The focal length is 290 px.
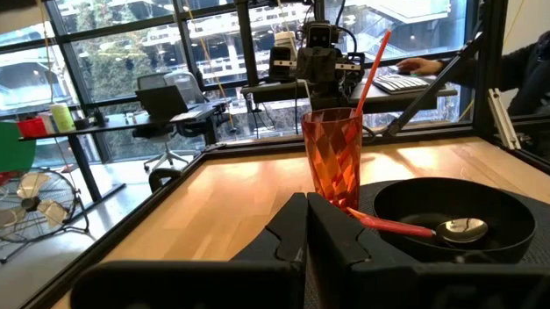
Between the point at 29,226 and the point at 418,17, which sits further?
the point at 418,17

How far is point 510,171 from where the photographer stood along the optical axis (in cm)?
51.5

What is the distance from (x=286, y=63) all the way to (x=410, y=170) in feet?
1.094

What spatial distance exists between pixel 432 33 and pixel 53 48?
4.251 metres

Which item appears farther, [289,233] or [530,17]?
[530,17]

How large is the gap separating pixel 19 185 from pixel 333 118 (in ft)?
9.069

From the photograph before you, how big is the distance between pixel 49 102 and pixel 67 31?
2.925 ft

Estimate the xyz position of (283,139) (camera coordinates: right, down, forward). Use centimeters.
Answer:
(2.6, -4.6, 85.1)

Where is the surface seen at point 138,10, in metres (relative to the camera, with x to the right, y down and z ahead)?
(-1.526, -1.599, 3.173)

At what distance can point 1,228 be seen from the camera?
2.159 metres

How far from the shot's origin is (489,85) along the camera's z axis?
64.9cm

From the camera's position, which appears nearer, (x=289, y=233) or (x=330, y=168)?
(x=289, y=233)

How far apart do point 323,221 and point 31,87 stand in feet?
14.976

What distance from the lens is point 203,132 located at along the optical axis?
2.485 m

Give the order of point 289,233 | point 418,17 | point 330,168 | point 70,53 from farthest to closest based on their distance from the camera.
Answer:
point 70,53 > point 418,17 > point 330,168 > point 289,233

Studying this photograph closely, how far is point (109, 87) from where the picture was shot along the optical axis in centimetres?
346.3

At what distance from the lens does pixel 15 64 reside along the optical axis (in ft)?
11.092

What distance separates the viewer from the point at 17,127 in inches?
90.30

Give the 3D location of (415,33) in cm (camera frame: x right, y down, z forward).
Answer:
(147.1, -126.4, 294.4)

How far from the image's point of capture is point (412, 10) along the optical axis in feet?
9.421

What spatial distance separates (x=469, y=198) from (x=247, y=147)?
578 mm

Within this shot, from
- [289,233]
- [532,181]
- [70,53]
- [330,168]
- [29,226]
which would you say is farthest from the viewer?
[70,53]

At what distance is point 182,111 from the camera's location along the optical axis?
2.249 m
